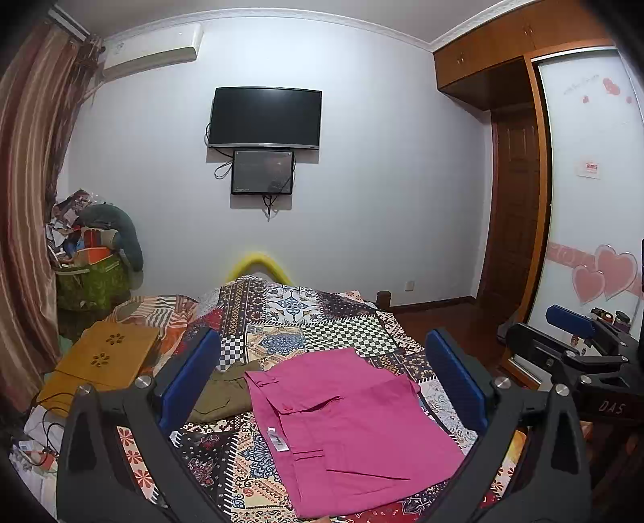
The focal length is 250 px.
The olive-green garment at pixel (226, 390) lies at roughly 45.9 cm from the camera.
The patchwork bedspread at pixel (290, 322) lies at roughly 80.2 cm from the camera.
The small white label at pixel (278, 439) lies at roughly 31.2 cm from the camera.
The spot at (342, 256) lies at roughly 181.5 cm from the camera.
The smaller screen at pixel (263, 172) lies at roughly 145.9 cm from the camera.
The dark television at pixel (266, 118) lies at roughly 137.5 cm from the camera.
